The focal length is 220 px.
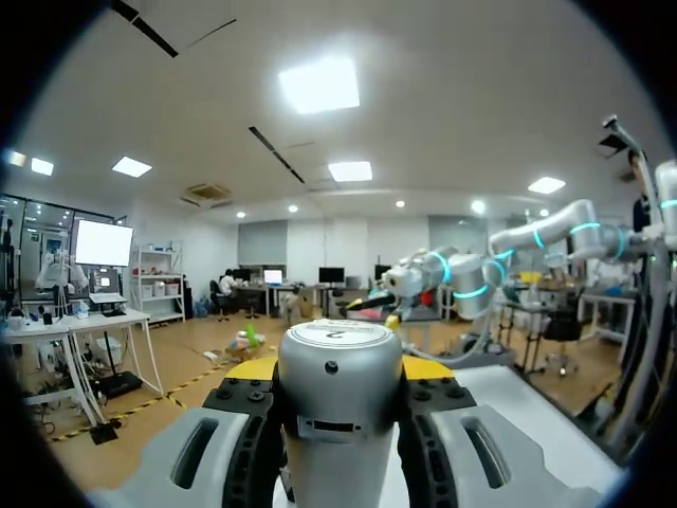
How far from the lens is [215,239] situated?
513.7cm

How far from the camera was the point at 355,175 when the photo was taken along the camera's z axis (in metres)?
3.357

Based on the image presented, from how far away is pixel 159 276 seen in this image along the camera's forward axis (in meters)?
3.239

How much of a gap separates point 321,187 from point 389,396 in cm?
408.4

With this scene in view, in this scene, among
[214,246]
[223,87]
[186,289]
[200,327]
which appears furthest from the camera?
[214,246]

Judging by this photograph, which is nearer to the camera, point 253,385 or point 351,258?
point 253,385

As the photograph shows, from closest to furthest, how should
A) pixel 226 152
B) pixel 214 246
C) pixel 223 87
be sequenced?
pixel 223 87, pixel 226 152, pixel 214 246

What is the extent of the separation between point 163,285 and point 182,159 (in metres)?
2.544

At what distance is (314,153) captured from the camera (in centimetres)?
271.2

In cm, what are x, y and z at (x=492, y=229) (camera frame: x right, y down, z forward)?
(371.5, -81.6, 468.1)

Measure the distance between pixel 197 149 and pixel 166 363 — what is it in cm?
266.2

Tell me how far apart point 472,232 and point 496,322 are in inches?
96.65

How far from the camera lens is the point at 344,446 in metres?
0.071

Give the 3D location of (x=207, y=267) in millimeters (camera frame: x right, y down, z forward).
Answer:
(-3392, 137, 4880)

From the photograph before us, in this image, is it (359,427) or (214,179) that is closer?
(359,427)

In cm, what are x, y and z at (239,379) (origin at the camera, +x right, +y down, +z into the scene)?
(-4.6, 5.1, 8.1)

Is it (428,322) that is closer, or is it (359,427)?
(359,427)

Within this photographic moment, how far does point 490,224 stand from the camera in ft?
15.422

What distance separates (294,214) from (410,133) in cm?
353.6

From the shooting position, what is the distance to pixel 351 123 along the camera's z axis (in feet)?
6.790

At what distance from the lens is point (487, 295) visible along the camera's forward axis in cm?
52.7

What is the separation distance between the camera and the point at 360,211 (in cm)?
506.7

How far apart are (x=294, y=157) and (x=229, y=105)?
1.294 meters
